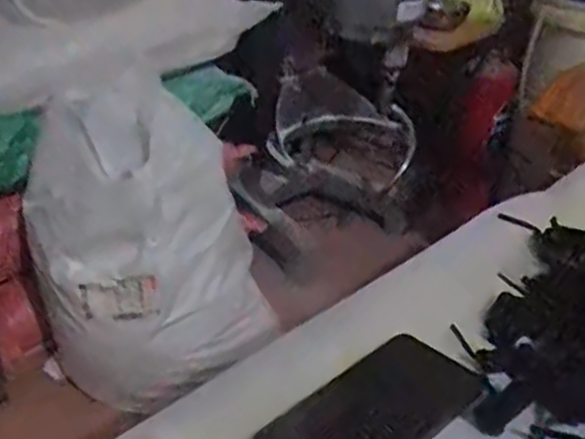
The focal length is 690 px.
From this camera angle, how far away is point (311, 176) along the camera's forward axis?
1.676 meters

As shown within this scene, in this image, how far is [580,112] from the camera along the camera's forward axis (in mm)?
1163

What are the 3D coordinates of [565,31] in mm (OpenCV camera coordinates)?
(583, -402, 1508)

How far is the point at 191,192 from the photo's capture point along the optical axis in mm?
1045

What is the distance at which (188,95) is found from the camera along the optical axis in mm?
1208

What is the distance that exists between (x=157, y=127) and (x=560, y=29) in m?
0.928

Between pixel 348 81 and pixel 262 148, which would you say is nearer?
pixel 262 148

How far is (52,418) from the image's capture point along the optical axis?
1156 millimetres

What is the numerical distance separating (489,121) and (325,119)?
0.404 metres

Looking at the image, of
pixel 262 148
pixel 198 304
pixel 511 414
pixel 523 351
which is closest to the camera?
pixel 511 414

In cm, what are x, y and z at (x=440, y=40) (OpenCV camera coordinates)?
(32.3, -39.2, 152.9)

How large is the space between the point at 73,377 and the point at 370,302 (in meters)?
0.729

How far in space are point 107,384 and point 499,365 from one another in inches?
29.93

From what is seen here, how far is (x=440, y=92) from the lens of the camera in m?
1.610

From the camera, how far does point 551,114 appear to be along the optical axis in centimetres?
115.9

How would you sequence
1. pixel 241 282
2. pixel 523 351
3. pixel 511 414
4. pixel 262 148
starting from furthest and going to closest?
pixel 262 148 → pixel 241 282 → pixel 523 351 → pixel 511 414

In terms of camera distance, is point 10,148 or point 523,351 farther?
point 10,148

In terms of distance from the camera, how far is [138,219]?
0.986 meters

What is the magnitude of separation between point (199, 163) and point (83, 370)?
1.258 ft

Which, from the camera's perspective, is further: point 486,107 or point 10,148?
point 486,107

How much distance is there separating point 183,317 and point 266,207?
62.2 centimetres

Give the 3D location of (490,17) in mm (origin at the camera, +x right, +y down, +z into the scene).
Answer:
(445, -456, 1583)

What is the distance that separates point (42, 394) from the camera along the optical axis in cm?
115.4
